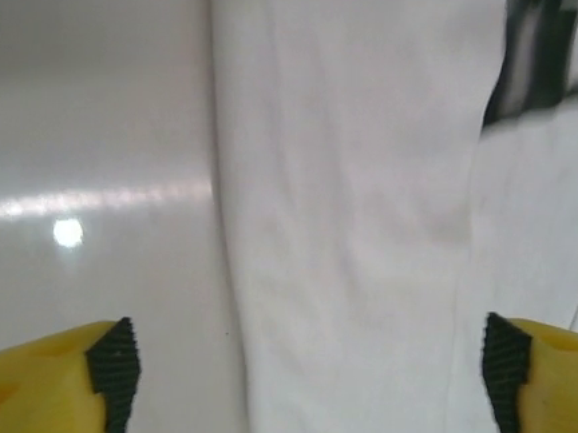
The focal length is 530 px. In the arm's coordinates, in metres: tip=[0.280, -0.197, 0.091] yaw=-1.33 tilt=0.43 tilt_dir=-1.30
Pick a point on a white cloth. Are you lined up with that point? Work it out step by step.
White cloth: pixel (386, 225)
Where the gripper would land: (199, 173)
Offset right in the picture ≈ 0.067 m
Offset up in the picture ≈ -0.037 m
Picture right, in the arm's axes = (cos(yaw), sin(yaw)) = (cos(-1.33), sin(-1.33)) = (0.238, -0.971)
Picture up, in the arm's axes = (-sin(yaw), cos(yaw)) = (0.971, 0.238)
Move = offset right · picture right + offset up · picture up = 0.067 · (0.238, -0.971) + (-0.037) · (0.971, 0.238) = (-0.020, -0.074) m
Target = tip + move = (0.280, -0.197) + (-0.020, -0.074) = (0.260, -0.271) m
Distance to move = √((-0.020)² + (-0.074)²) = 0.077 m
Lined up (within 0.02 m)? 0.077 ≥ 0.02, so no
